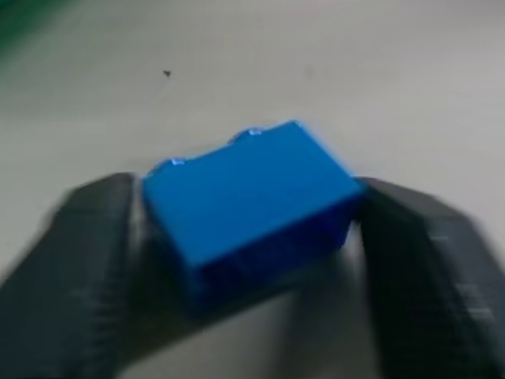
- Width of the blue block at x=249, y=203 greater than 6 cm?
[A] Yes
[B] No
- B
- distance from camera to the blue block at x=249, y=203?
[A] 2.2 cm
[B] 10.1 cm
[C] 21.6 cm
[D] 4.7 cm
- B
